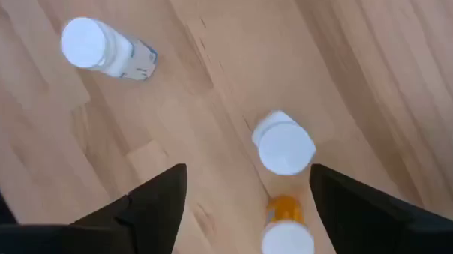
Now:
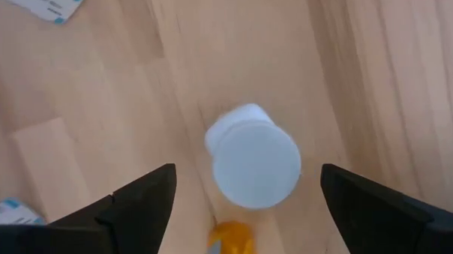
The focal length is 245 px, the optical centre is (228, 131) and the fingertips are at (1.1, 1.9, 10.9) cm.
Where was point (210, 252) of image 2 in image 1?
[267, 219]
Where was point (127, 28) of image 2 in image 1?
[187, 74]
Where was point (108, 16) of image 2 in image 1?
[174, 68]
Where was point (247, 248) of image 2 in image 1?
[295, 212]
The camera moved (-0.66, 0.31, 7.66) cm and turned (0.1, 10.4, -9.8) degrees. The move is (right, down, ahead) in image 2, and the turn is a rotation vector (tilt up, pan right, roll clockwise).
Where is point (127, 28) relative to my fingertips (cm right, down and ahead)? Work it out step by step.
In image 1: (187, 74)
Lens distortion: small
Corrected for the turn = (187, 74) rotated by (-0.1, -10.4, 9.8) degrees = (151, 62)
Parallax in y = 62 − 28 = 34 px
Pixels from centre = 62 − 131 = -69 px
Depth = (focal length × move down − pixels from centre × move ahead) ÷ parallax = (245 × 0.31 − (-69) × 7.66) ÷ 34 = (75.95 − (-528.54)) ÷ 34 = 604.49 ÷ 34 = 17.8 cm
Right of the camera = (x − centre x) × depth ÷ focal length = (127 − 228) × 17.8 ÷ 245 = -7.3 cm
Down from the camera = (y − centre y) × depth ÷ focal length = (28 − 131) × 17.8 ÷ 245 = -7.5 cm
Offset = (right, down, depth) − fingertips = (-7.3, -7.5, 17.8) − (1.1, 1.9, 10.9) = (-8.4, -9.4, 6.9) cm
Between the fingers? no
